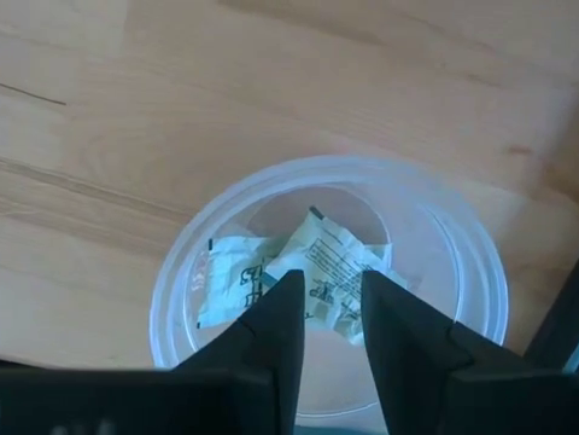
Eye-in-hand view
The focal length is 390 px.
point column 477, row 69/point column 561, row 338 closer to camera: point column 477, row 69
d(point column 561, row 338, point column 461, row 59): 12.8cm
range point column 376, row 27 to point column 35, row 285: 16.5cm
camera depth of point column 376, row 27: 13.2cm
